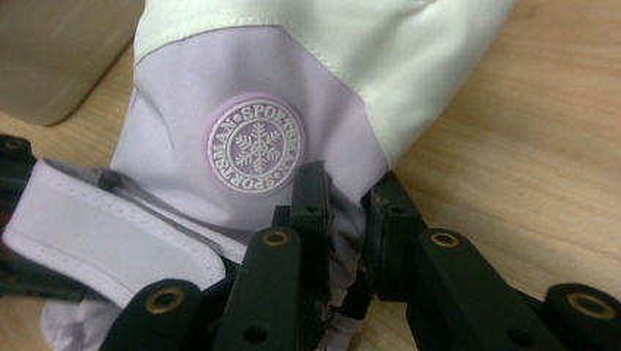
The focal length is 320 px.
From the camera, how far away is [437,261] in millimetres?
64

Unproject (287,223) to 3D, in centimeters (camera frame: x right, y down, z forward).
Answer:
(-0.6, 1.3, 8.6)

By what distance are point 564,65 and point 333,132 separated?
12.1cm

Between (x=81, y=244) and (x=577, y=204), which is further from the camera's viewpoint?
(x=577, y=204)

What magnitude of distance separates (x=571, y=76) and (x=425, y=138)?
66mm

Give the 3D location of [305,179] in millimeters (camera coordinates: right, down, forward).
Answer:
(-1, 1, 89)

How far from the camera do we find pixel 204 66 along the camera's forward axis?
0.273ft

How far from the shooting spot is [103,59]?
224mm

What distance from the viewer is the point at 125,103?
0.215 meters

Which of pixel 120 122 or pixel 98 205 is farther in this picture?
pixel 120 122

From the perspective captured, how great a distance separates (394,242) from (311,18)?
0.200ft

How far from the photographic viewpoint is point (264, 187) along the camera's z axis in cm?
9.2

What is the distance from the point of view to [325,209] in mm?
79

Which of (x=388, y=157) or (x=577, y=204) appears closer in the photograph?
(x=388, y=157)

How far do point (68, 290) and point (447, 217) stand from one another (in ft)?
0.439

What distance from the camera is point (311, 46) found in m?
0.084

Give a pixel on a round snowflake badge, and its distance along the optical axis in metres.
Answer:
(257, 146), 0.088 metres

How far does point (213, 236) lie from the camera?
91 mm
